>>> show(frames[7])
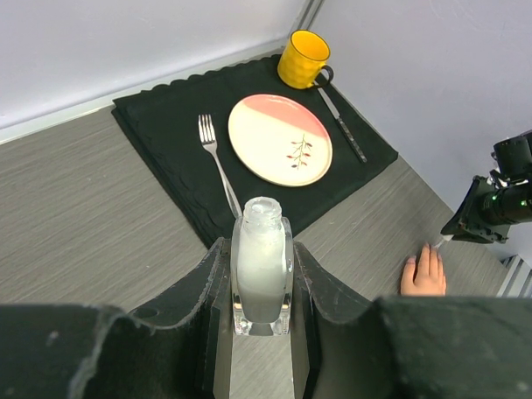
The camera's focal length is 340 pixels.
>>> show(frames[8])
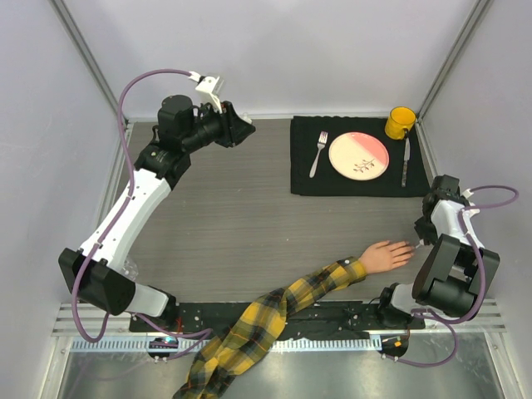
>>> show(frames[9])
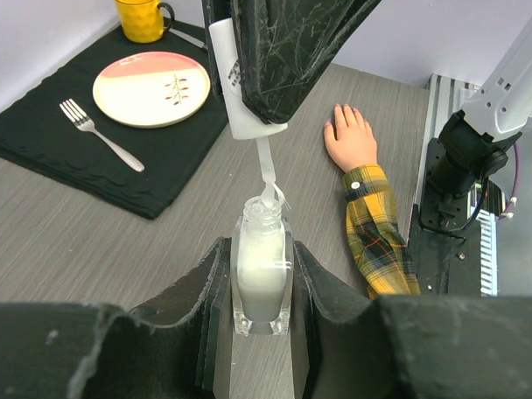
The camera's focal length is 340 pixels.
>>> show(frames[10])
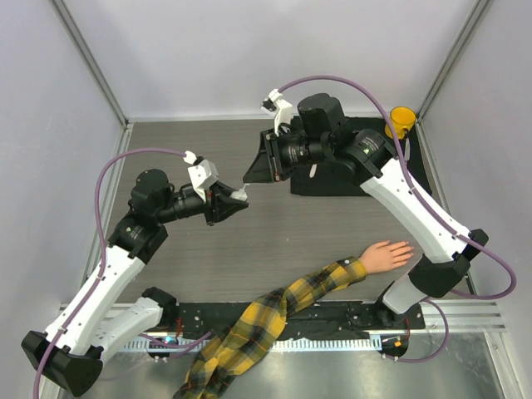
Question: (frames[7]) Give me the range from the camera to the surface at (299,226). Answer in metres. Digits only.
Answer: 0.573

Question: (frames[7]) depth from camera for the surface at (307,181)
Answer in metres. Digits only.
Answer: 0.615

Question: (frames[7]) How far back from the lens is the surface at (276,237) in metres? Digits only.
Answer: 0.112

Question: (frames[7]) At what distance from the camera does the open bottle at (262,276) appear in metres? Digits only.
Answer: 0.109

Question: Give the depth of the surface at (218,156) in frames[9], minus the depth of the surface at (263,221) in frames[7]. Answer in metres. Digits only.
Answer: 0.460

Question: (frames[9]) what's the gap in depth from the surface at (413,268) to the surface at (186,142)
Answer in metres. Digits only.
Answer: 0.123

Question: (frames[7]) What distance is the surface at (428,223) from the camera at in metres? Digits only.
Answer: 0.696

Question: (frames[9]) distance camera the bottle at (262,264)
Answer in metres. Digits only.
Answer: 0.108

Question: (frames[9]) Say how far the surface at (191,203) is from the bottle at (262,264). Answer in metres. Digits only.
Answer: 0.422

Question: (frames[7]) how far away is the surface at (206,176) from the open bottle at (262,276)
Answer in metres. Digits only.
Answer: 0.463

